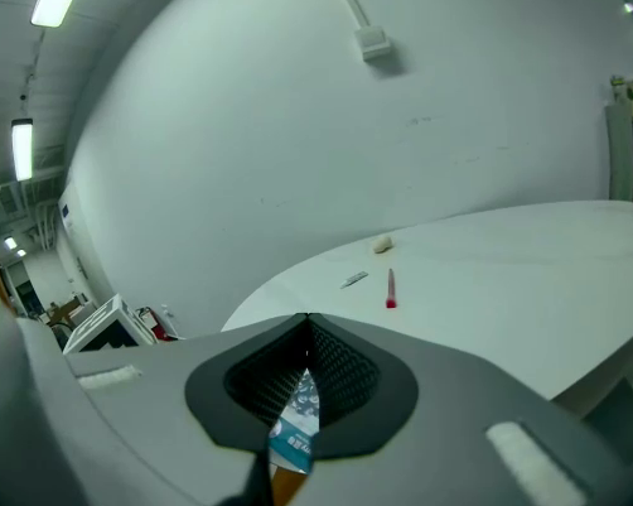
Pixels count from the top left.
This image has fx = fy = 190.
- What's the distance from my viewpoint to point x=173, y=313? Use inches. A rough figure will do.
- 51 inches
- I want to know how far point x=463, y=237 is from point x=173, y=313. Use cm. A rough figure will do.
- 181 centimeters
